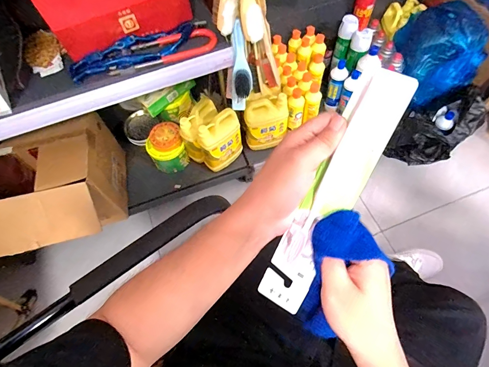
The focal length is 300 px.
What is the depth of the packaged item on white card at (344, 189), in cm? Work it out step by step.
Edges: (396, 72), (273, 302)
Physical size ≈ 24.2 cm
Size in the image = √((396 − 273)² + (302 − 72)²) = 261 px
Distance = focal length × physical size / size in the image = 300 × 24.2 / 261 = 27.8 cm
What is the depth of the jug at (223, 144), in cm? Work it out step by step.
Edges: (220, 111), (220, 170)
Physical size ≈ 19.6 cm
Size in the image = 170 − 111 = 59 px
Distance = focal length × physical size / size in the image = 300 × 19.6 / 59 = 99.7 cm
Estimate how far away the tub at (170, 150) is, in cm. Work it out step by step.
Edges: (158, 123), (173, 173)
Physical size ≈ 18.7 cm
Size in the image = √((173 − 158)² + (173 − 123)²) = 52 px
Distance = focal length × physical size / size in the image = 300 × 18.7 / 52 = 107.9 cm
